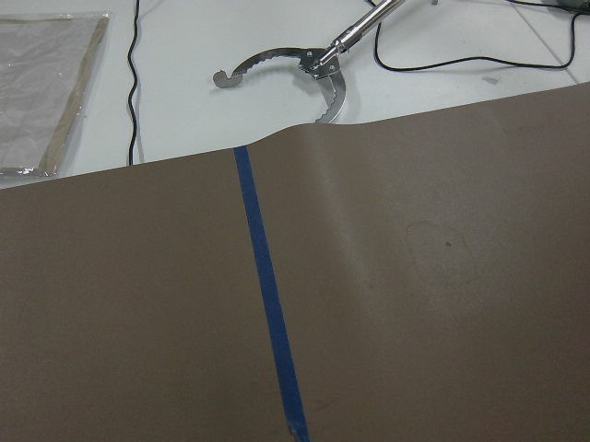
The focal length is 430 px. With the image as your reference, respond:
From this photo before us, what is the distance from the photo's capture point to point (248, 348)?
0.251 metres

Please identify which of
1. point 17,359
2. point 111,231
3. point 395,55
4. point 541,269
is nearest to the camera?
point 17,359

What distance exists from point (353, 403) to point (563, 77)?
48.9cm

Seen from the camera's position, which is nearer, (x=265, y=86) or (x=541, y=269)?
(x=541, y=269)

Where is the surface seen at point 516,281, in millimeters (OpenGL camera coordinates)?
(139, -36, -269)

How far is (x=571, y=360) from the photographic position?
0.243 meters

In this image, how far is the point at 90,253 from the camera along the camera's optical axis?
287 millimetres

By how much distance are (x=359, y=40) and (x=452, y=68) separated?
120 millimetres

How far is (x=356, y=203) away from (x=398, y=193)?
3.2 cm

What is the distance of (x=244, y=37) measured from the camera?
567 mm

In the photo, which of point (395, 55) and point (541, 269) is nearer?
point (541, 269)

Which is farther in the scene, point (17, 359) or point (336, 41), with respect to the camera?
point (336, 41)

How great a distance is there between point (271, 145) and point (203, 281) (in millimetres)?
118

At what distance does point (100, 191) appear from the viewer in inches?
12.30

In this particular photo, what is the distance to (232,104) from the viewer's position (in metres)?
0.501

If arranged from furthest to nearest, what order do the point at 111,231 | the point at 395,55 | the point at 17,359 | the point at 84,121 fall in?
1. the point at 395,55
2. the point at 84,121
3. the point at 111,231
4. the point at 17,359

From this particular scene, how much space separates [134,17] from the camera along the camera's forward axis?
0.594m

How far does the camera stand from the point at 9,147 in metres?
0.457

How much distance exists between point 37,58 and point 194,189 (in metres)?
0.389

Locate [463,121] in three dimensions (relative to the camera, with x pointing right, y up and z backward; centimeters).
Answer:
(13.3, 8.1, -33.9)

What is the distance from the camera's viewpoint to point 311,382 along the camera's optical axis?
0.240m

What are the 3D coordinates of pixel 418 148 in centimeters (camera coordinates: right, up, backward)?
(9.4, 5.7, -32.6)

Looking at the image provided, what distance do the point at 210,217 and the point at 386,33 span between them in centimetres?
40.4
